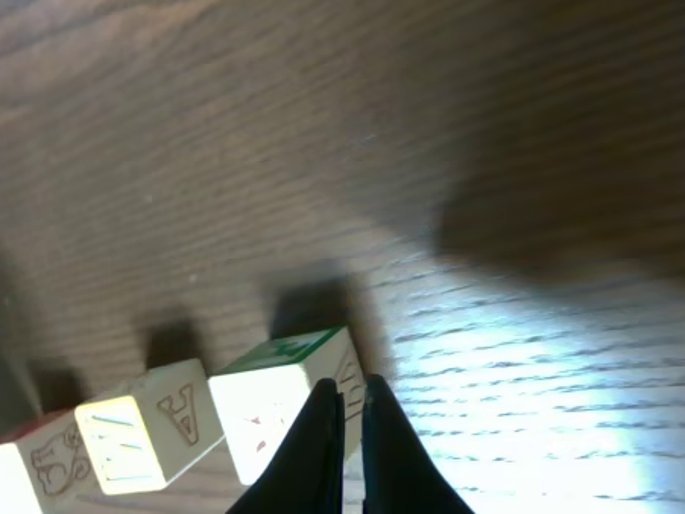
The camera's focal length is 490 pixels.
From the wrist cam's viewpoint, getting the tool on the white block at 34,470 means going down.
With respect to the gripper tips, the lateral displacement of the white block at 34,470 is 4 in to the left.
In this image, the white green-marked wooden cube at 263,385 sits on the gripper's left.
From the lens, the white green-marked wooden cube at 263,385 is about 5 in away.
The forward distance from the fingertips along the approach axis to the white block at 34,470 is 2 in.
